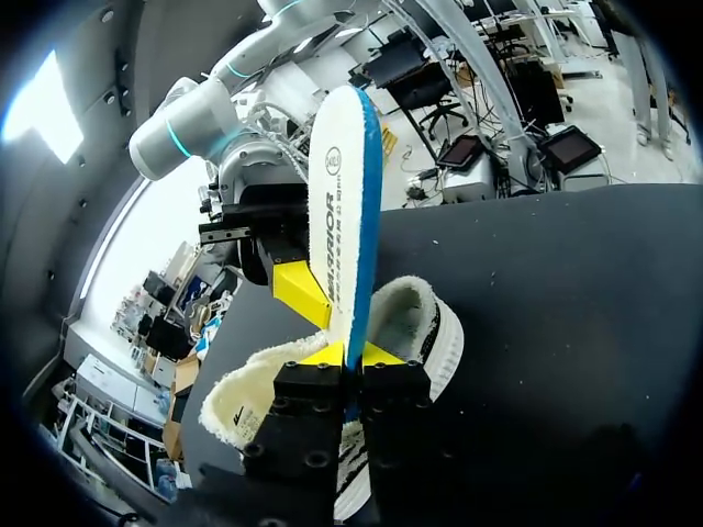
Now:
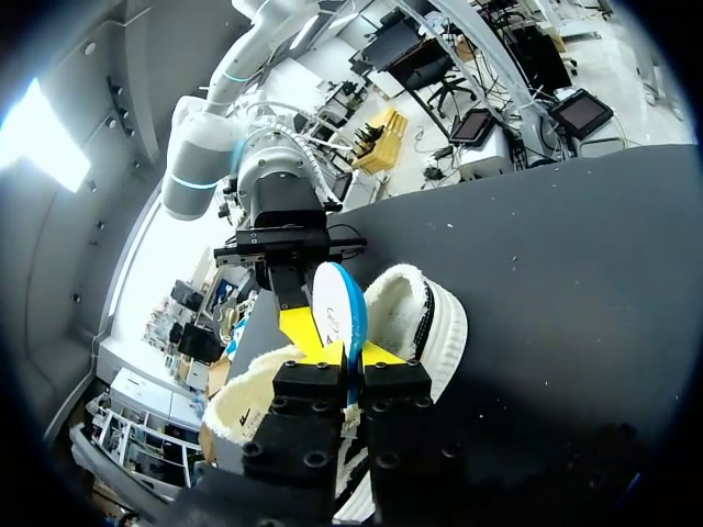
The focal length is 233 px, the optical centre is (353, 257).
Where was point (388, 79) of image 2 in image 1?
[384, 96]
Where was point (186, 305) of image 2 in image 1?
[157, 298]
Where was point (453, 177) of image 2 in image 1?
[435, 198]
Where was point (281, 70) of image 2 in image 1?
[281, 73]
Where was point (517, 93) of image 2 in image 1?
[509, 125]
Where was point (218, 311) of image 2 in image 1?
[190, 307]
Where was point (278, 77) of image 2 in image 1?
[277, 79]
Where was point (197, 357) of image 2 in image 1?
[164, 352]
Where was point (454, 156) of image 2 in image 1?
[438, 178]
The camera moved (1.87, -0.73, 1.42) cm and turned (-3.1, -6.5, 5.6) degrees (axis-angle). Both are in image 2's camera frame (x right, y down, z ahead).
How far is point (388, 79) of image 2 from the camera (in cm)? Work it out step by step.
Same point in image 1: (384, 96)
Lens distortion: too large to triangulate
Estimated depth ≈ 305.8 cm
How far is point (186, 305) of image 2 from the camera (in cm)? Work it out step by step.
Same point in image 1: (157, 298)
Lens distortion: too large to triangulate
Estimated depth ≈ 344.8 cm
